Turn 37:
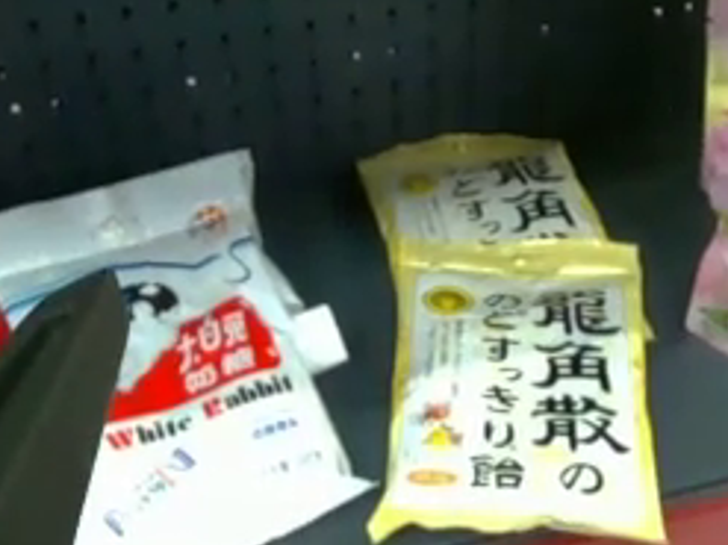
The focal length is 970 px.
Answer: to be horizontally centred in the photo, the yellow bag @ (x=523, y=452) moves left.
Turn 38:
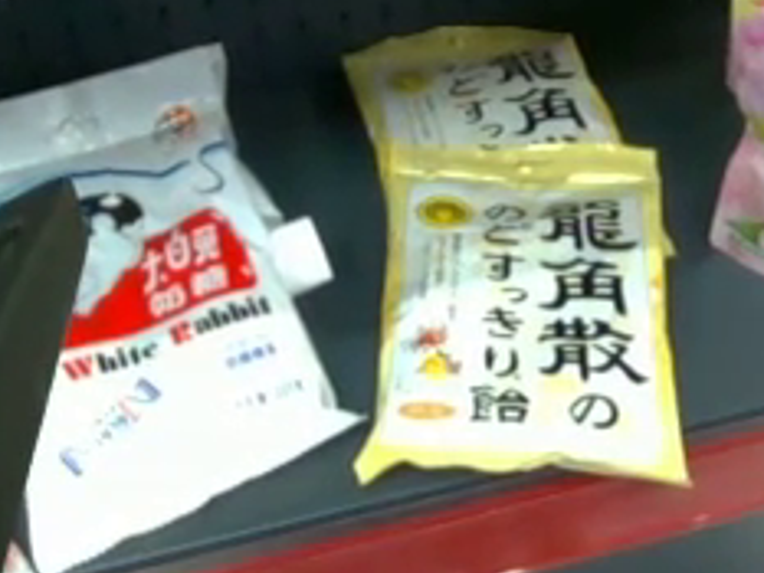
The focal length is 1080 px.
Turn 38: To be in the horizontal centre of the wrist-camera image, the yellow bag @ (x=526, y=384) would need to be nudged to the left.
